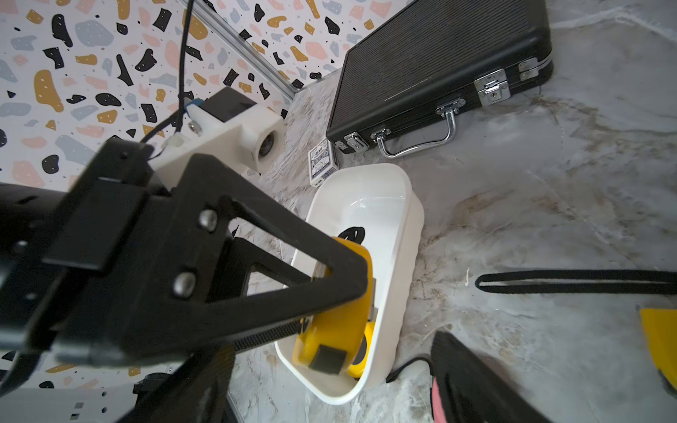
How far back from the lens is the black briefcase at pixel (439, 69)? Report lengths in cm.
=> 28.5
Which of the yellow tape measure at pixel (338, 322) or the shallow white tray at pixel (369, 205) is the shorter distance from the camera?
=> yellow tape measure
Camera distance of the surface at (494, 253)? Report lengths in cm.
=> 23.3
